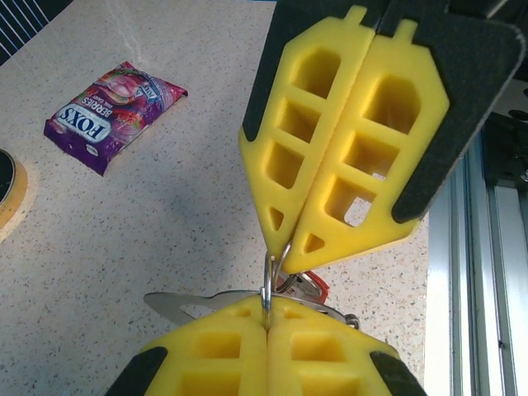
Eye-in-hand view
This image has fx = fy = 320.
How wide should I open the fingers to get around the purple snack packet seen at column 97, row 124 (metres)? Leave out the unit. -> 0.150
